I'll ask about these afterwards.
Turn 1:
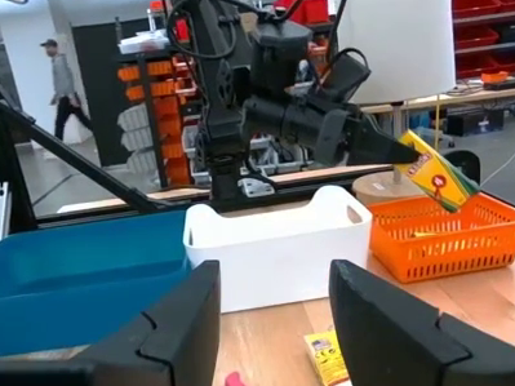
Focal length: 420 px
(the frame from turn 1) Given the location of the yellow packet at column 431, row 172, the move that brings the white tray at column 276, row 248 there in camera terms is 18 centimeters to the right, 8 centimeters up and 5 centimeters forward.
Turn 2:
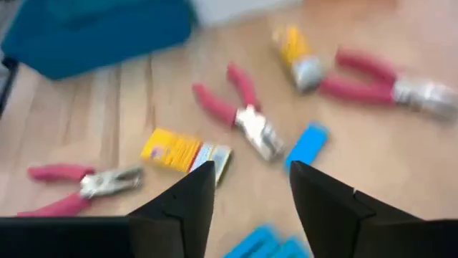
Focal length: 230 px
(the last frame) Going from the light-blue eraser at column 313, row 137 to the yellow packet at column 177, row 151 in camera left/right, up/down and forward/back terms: 14 centimeters to the left, 2 centimeters down and 2 centimeters forward.
